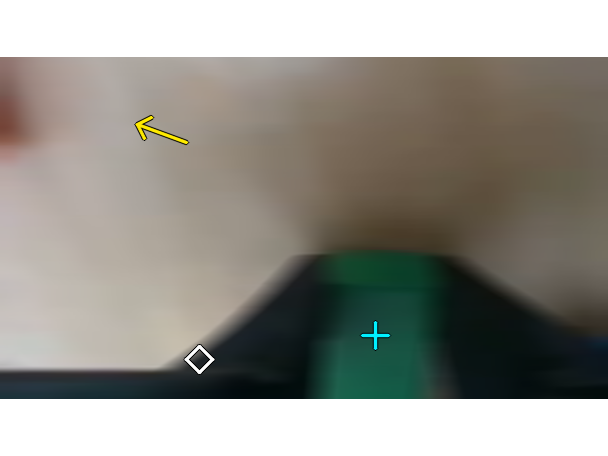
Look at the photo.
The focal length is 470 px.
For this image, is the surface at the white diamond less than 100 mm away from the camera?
Yes
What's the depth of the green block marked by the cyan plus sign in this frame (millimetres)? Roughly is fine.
99 mm
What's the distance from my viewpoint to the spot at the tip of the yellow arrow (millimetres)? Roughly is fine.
102 mm
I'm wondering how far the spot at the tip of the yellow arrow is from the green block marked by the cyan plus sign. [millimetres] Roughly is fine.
68 mm
